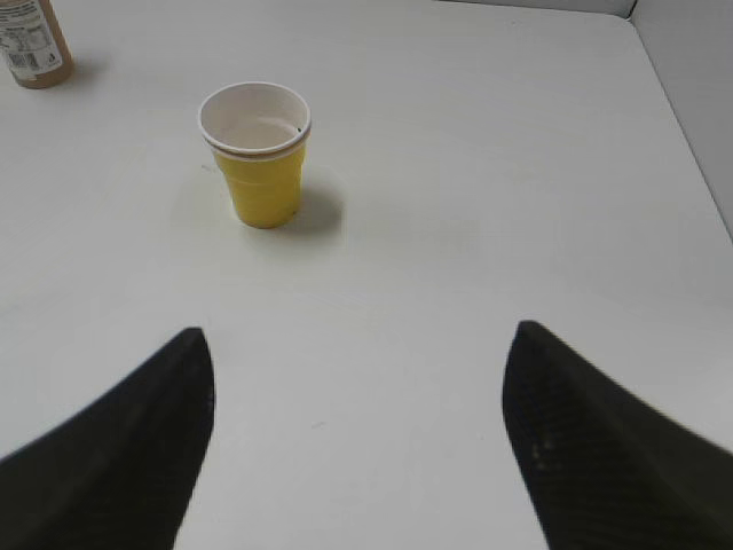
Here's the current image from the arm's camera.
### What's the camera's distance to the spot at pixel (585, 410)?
3.4 in

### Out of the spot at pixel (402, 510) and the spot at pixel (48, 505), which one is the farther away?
The spot at pixel (402, 510)

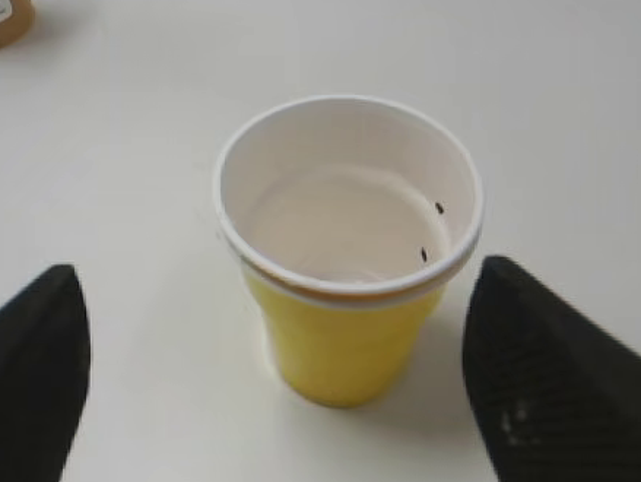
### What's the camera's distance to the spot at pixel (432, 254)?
8.3 in

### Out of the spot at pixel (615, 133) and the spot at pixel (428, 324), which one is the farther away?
The spot at pixel (615, 133)

